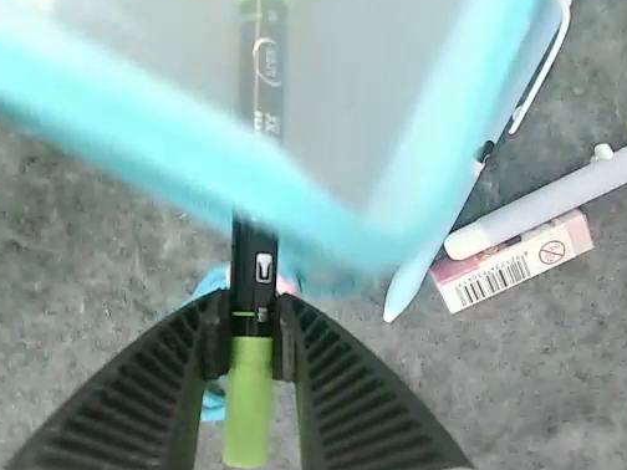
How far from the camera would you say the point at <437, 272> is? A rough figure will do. 23 cm.
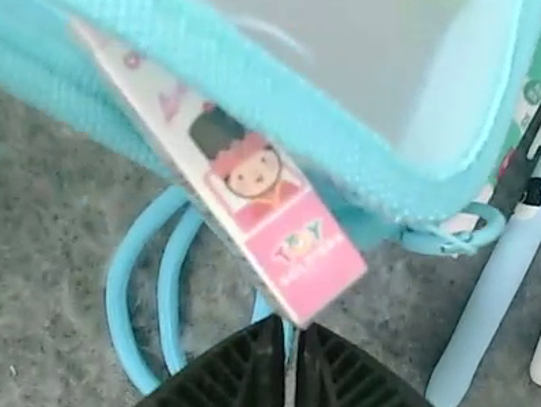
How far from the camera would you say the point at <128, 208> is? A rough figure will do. 18 cm.
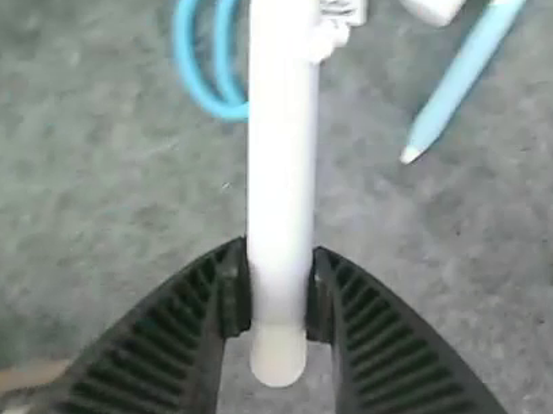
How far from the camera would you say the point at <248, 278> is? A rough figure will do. 13 cm.
